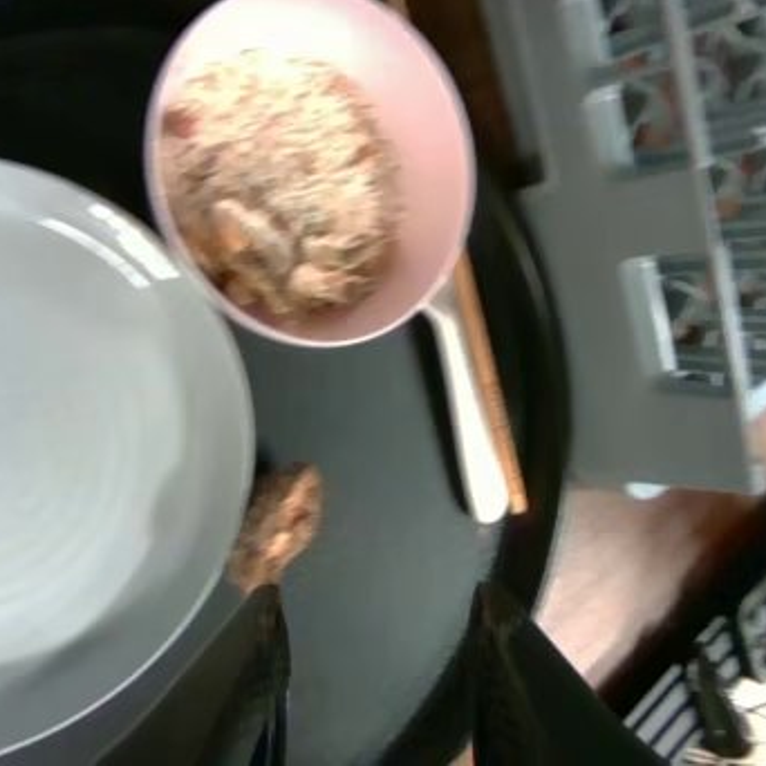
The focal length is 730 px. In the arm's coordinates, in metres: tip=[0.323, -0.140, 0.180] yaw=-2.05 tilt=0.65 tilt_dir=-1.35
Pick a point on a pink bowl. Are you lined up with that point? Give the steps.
Pink bowl: pixel (310, 19)
Where the gripper would land if lowered vertically: (114, 429)
Error right in the image ≈ 0.059 m
Error up in the image ≈ 0.144 m
Image right, in the arm's axes = (cos(yaw), sin(yaw)) = (cos(-2.05), sin(-2.05)) = (-0.461, -0.887)
Image up, in the arm's axes = (-sin(yaw), cos(yaw)) = (0.887, -0.461)
Move = error right × image right + error up × image up = 0.059 × (-0.461, -0.887) + 0.144 × (0.887, -0.461) = (0.101, -0.119) m
Target = tip + move = (0.323, -0.140) + (0.101, -0.119) = (0.424, -0.259) m
Distance to move = √(0.101² + (-0.119)²) = 0.156 m
Lined up (within 0.02 m)? 0.156 ≥ 0.02, so no
